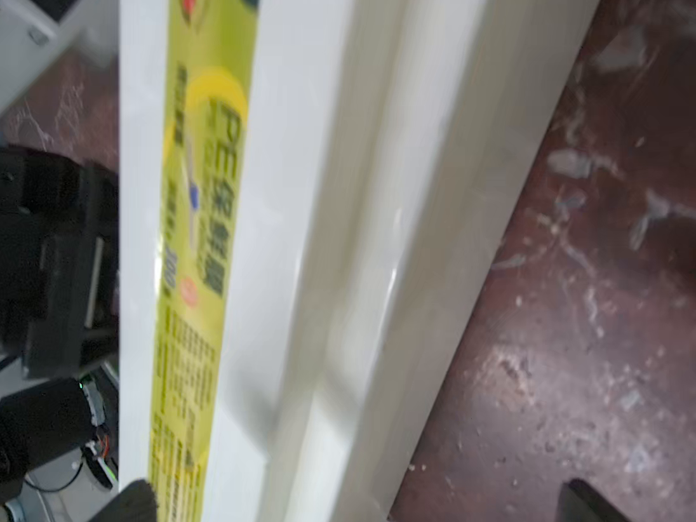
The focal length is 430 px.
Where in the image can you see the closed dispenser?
(333, 179)

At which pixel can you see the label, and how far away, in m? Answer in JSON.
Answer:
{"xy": [203, 214], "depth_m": 0.102}

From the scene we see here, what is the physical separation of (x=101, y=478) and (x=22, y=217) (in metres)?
0.400

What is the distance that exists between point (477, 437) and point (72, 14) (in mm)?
222

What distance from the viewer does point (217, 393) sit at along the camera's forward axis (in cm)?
11.5

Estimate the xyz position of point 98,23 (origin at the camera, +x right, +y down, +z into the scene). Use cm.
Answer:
(-9.8, -8.7, 16.8)

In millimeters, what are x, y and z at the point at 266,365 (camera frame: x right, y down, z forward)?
(-19, 23, 100)

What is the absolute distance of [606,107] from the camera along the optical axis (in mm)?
128

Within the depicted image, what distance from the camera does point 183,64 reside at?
0.092 metres

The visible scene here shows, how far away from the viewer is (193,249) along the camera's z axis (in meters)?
0.108

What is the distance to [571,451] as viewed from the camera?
15.4cm

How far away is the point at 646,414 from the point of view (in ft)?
0.449

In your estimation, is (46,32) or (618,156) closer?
(618,156)

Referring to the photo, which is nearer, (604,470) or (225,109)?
(225,109)

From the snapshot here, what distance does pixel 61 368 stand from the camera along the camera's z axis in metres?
0.139

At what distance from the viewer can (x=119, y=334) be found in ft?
0.503

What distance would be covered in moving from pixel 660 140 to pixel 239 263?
12.2 centimetres

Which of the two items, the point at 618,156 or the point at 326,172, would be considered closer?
the point at 326,172

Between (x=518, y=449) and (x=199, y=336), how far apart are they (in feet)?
0.419
